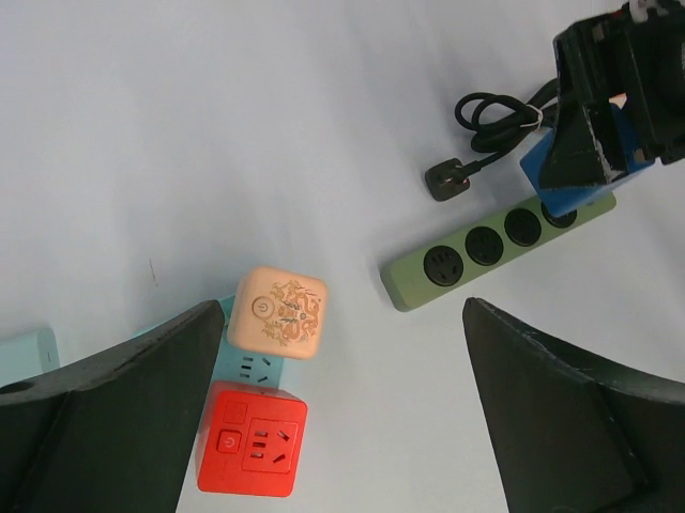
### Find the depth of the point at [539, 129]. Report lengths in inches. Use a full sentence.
Measured from the camera, the point at [539, 129] is 17.5 in away.

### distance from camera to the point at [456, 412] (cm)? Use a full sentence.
In camera coordinates, the point at [456, 412] has a depth of 37.2 cm.

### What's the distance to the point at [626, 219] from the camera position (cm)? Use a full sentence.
In camera coordinates, the point at [626, 219] has a depth of 44.3 cm.

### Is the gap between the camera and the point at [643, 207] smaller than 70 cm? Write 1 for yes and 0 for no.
1

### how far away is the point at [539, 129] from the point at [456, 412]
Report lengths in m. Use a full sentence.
From the point at [456, 412] to the point at [539, 129] it is 0.305 m.

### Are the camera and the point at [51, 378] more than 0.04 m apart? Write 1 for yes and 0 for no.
1

